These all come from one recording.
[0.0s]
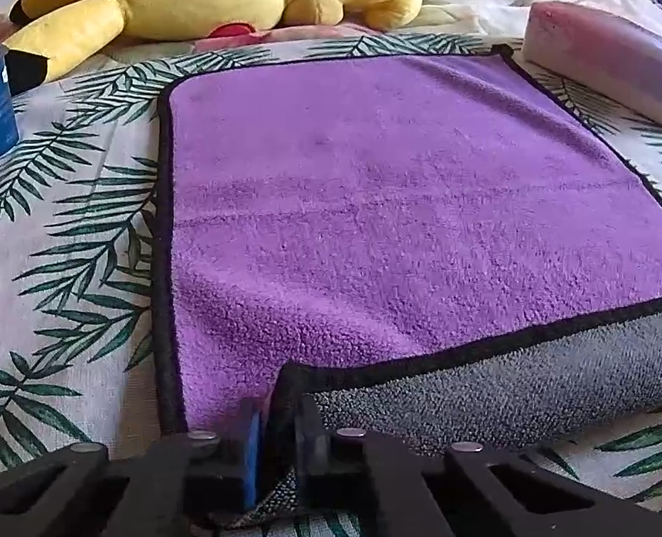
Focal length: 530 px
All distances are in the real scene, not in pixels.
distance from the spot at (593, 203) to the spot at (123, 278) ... 24.7 centimeters.
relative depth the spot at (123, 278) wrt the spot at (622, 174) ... -7.4 centimeters.
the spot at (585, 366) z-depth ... 18.0 centimeters.
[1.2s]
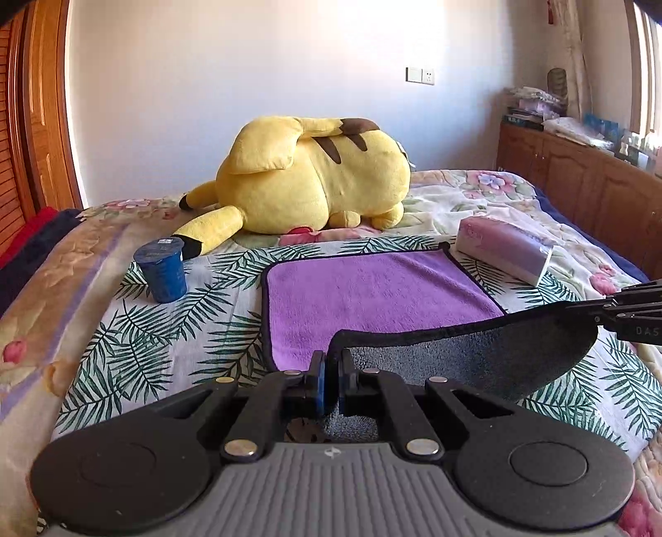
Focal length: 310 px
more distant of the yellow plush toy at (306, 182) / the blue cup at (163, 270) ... The yellow plush toy.
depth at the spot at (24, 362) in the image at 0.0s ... 18.5 centimeters.
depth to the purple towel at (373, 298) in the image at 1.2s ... 36.8 centimeters.
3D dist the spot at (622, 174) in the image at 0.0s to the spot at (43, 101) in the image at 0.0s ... 41.4 centimeters.
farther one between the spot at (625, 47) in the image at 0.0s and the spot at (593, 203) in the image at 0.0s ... The spot at (625, 47) in the image at 0.0s.
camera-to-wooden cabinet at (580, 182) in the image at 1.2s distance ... 106.5 centimeters.
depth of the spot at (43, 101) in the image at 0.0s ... 35.0 centimeters.
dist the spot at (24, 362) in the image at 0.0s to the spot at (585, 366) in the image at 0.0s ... 21.8 centimeters.
